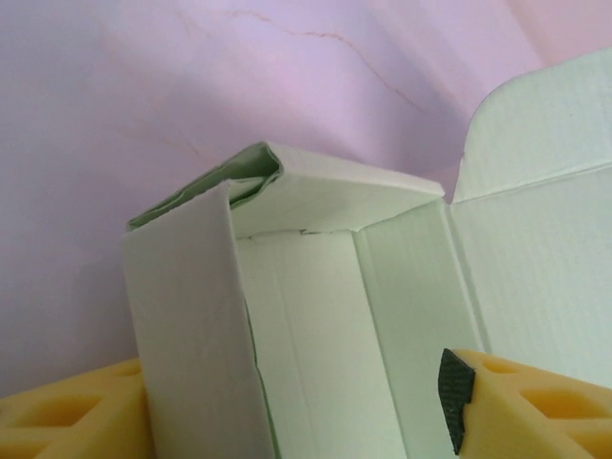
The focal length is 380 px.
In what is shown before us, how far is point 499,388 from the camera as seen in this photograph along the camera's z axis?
0.228 ft

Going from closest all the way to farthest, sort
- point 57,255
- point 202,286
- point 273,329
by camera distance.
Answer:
point 202,286, point 57,255, point 273,329

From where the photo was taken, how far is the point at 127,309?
0.305 feet

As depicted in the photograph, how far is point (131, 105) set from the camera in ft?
0.346

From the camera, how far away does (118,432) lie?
6.4 centimetres

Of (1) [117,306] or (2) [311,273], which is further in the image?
(2) [311,273]

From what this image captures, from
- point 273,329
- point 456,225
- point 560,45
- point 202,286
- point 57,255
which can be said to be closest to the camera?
point 202,286

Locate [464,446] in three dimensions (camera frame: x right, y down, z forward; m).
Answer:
(0.035, 0.048, 0.082)

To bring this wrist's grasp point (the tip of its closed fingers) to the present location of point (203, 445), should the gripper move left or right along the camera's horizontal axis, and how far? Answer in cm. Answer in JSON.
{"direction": "left", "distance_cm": 1.9}

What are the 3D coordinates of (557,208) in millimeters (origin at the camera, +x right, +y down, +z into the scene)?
(81, -6, 120)

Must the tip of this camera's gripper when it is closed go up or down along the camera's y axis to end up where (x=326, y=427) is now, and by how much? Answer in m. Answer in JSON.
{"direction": "down", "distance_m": 0.027}

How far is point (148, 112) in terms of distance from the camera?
10.8cm

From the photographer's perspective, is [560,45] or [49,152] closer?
[49,152]

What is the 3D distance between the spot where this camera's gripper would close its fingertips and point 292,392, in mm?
21

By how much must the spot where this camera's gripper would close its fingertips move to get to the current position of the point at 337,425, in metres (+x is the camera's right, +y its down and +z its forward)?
(0.008, 0.028, 0.026)

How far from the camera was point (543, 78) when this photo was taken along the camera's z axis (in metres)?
0.121

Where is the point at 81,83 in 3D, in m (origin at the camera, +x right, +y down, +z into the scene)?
(-0.059, -0.038, 0.098)

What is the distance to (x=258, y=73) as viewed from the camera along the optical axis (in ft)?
0.456

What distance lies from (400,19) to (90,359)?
0.230 metres

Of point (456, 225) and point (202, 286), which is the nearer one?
point (202, 286)

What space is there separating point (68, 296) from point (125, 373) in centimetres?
2.3

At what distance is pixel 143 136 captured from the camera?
0.106 m

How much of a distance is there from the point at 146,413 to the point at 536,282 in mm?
119

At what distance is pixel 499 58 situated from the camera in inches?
12.51

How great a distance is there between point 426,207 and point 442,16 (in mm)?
195

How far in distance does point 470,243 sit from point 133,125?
115 millimetres
